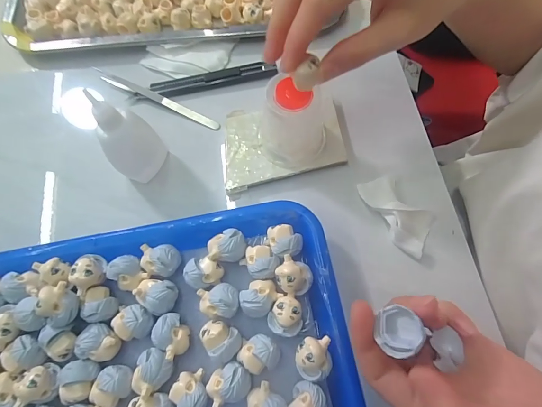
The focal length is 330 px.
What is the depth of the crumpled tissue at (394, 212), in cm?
26.3
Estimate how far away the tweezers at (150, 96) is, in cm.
31.0
